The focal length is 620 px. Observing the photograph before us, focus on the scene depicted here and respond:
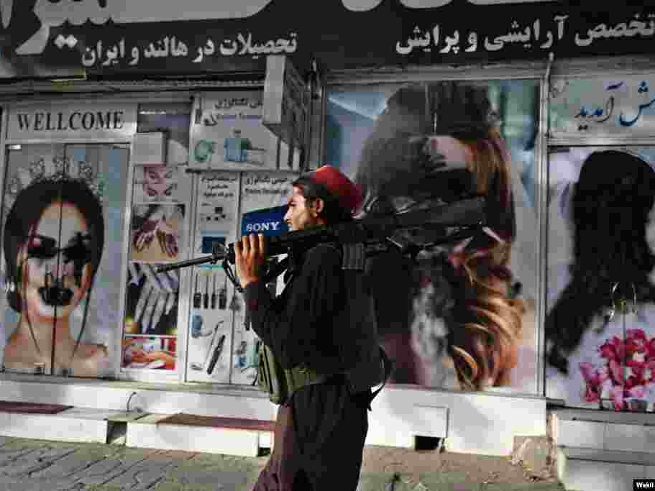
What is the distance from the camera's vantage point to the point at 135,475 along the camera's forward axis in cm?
457

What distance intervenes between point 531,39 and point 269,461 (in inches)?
182

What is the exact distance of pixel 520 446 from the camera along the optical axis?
4.95m

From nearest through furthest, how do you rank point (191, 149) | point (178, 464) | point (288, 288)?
point (288, 288) → point (178, 464) → point (191, 149)

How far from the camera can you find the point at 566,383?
209 inches

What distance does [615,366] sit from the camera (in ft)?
17.3

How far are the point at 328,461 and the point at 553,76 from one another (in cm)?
467

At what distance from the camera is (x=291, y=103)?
212 inches

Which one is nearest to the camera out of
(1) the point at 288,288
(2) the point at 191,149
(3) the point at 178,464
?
(1) the point at 288,288

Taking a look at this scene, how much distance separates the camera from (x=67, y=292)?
6518 millimetres

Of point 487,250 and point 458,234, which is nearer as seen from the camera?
point 458,234

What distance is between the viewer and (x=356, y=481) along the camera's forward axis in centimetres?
211

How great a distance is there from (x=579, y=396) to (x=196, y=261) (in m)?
4.10

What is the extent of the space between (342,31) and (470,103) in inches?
53.5

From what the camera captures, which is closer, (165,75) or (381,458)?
(381,458)

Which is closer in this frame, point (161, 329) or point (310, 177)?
point (310, 177)

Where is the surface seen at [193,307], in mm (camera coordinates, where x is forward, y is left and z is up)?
(6099, 1311, -603)

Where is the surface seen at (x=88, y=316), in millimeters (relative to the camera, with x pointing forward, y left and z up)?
(6432, 2448, -730)

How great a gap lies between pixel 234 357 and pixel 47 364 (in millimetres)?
2082

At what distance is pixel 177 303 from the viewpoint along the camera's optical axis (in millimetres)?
6192

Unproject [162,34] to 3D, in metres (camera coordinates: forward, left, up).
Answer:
(6.25, 1.65, 2.11)

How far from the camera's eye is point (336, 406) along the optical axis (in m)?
2.06

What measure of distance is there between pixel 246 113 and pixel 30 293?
2.99 metres
